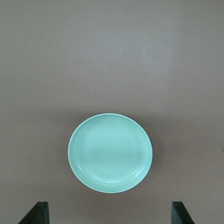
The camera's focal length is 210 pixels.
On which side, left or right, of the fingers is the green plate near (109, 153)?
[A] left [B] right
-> [A]
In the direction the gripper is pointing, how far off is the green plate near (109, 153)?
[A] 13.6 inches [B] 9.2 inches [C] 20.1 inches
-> [A]
